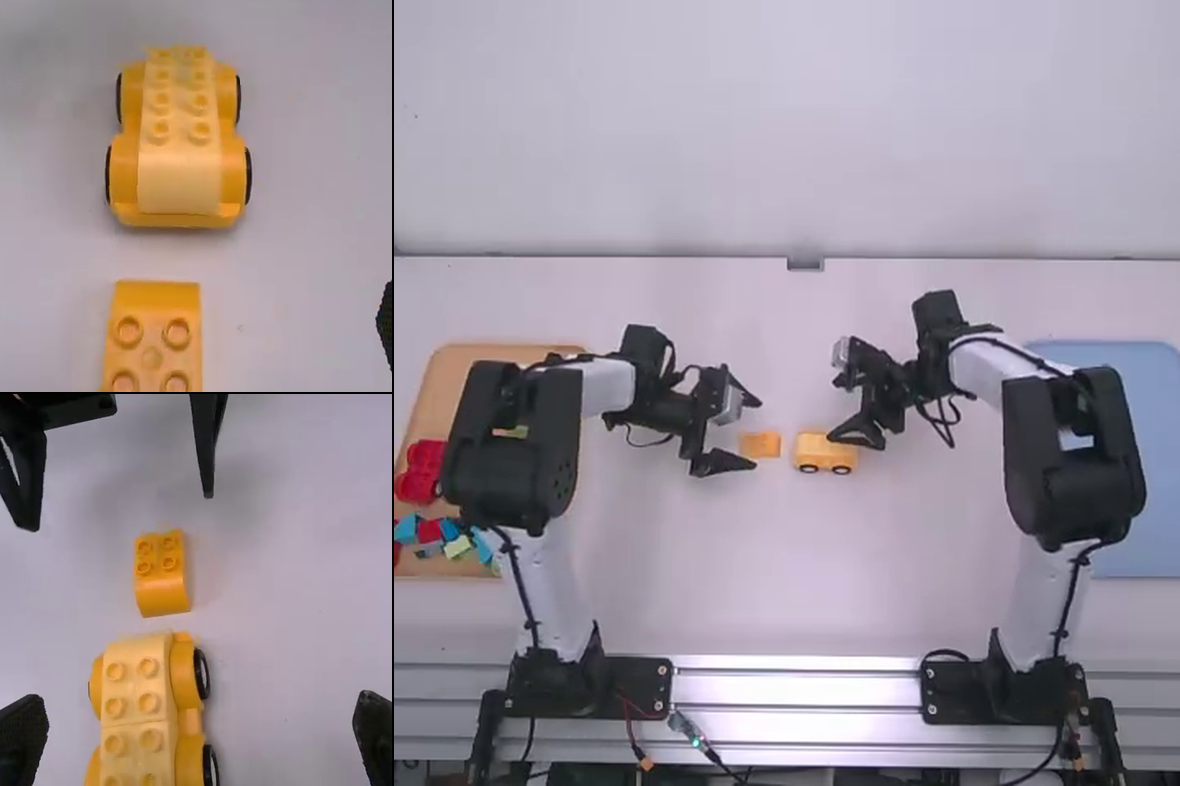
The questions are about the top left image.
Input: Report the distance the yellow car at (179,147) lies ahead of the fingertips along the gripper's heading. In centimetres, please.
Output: 7.3 cm.
